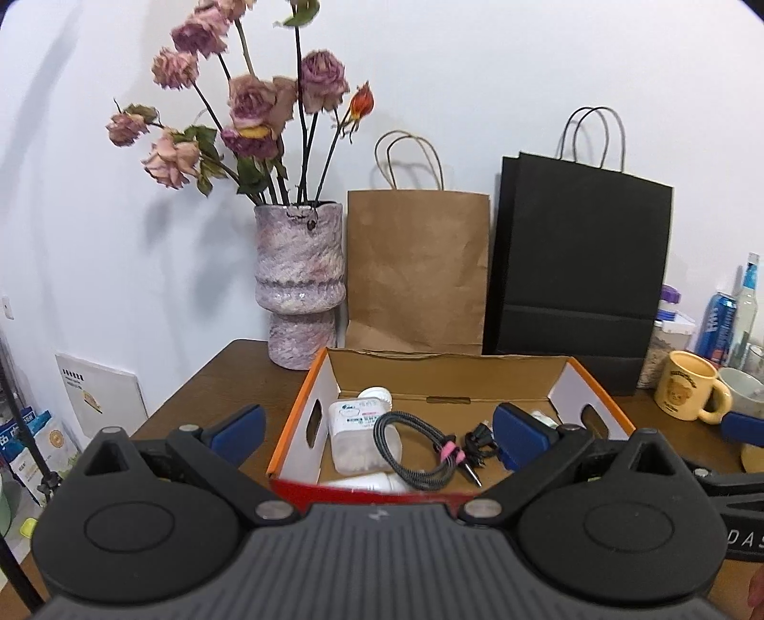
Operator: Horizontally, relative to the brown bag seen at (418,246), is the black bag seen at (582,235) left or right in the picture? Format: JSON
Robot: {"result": "right"}
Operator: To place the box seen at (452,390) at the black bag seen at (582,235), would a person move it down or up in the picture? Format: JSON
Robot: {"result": "up"}
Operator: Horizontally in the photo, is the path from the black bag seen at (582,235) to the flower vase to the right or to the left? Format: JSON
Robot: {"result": "left"}
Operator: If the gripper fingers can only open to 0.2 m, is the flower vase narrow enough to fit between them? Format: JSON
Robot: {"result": true}
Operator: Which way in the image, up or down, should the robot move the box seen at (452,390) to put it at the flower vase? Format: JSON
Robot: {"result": "up"}
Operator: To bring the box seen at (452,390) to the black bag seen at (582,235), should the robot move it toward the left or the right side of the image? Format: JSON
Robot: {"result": "right"}
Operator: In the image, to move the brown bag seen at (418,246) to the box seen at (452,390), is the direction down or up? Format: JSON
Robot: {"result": "down"}
